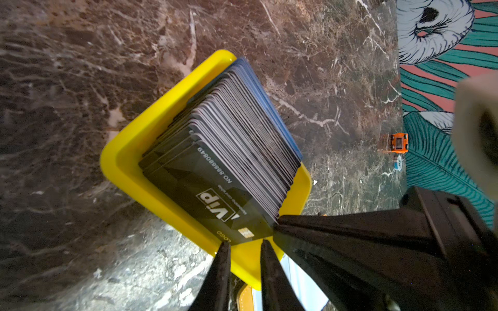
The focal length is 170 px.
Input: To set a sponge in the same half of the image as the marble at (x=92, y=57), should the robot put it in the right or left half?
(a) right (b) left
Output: (b)
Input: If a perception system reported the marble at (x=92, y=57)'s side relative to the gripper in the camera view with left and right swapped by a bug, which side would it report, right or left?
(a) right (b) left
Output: (a)
